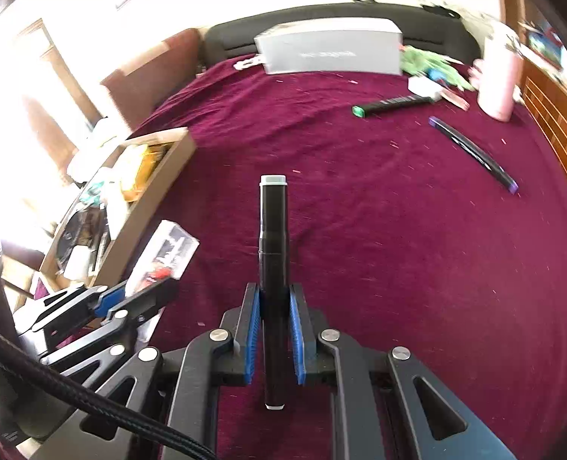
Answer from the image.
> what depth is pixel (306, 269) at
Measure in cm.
18.4cm
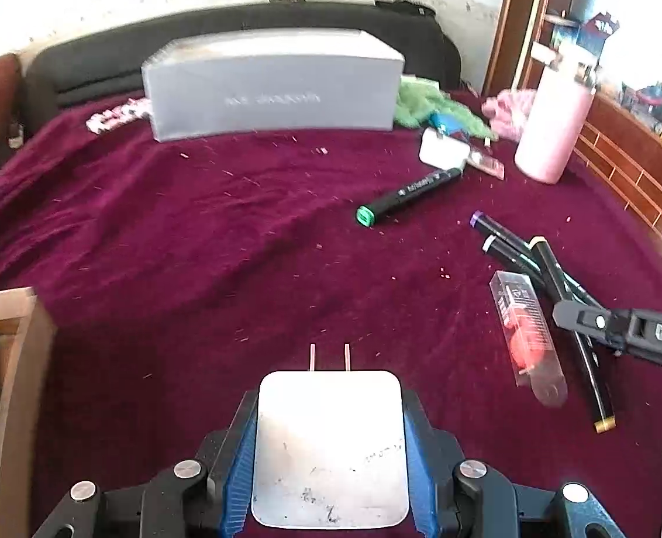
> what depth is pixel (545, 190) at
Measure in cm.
37.1cm
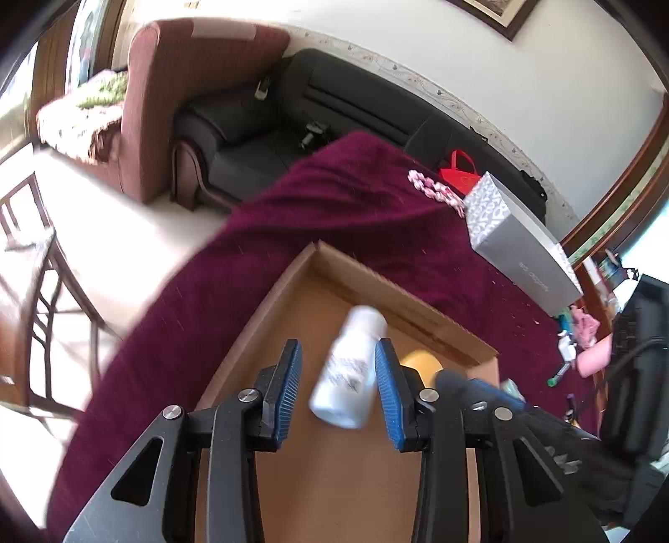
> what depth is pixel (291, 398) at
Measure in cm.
8.4cm
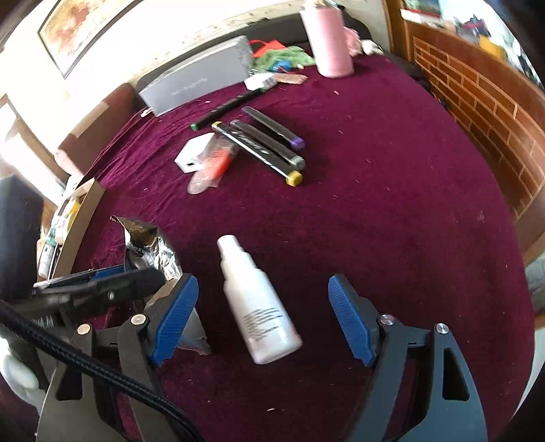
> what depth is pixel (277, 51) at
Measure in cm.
41.6cm
